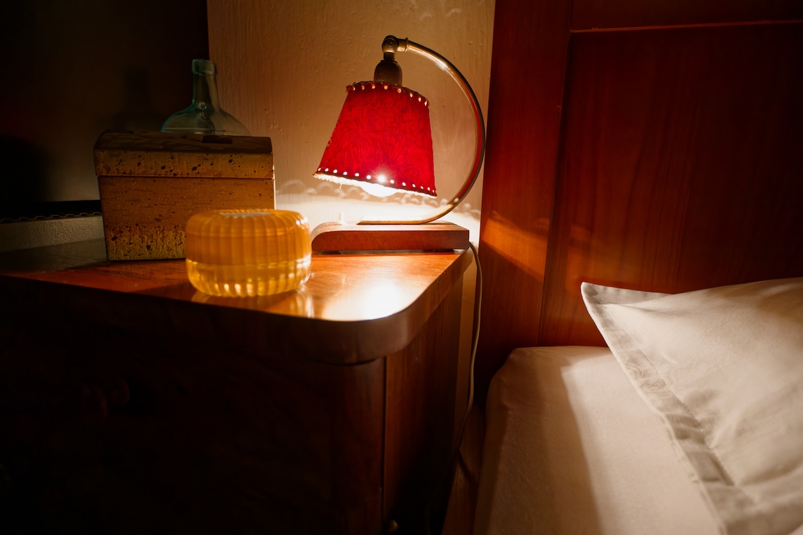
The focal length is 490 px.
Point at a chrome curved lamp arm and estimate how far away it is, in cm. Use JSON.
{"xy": [472, 101], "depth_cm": 72.2}
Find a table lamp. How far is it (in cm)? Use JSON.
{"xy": [392, 159], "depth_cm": 64.0}
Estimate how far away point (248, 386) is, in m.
0.46
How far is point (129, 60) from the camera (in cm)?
85.7
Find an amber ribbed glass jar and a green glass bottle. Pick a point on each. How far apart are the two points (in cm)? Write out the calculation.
Amber ribbed glass jar: at (247, 251), depth ≈ 46.6 cm
Green glass bottle: at (205, 108), depth ≈ 79.2 cm
Gap in the image plane ≈ 29.9 cm
Depth gap = 79.2 - 46.6 = 32.6 cm
Distance = √(gap in the image plane² + depth gap²) = √(29.9² + 32.6²) = 44.2 cm
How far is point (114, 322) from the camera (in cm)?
48.4
